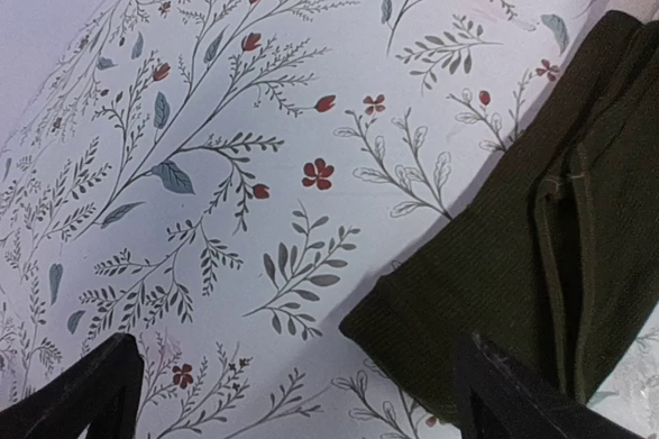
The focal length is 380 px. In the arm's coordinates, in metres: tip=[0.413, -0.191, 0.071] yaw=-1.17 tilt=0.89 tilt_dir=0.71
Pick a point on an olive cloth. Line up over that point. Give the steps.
Olive cloth: at (545, 267)
Where the gripper would land: (352, 342)
Gap right in the picture ≈ 0.082 m
Gap up in the picture ≈ 0.023 m
Picture right, in the arm's axes = (cos(yaw), sin(yaw)) = (cos(-1.17), sin(-1.17)) = (0.390, -0.921)
Picture up, in the arm's axes = (-sin(yaw), cos(yaw)) = (0.921, 0.390)
Move = gap right × picture right + gap up × picture up = 0.082 × (0.390, -0.921) + 0.023 × (0.921, 0.390) = (0.053, -0.067) m
New position = tip + move = (0.413, -0.191) + (0.053, -0.067) = (0.466, -0.258) m
Length of the move = √(0.053² + (-0.067)²) = 0.085 m
Lined up already (within 0.02 m)? 0.085 ≥ 0.02, so no
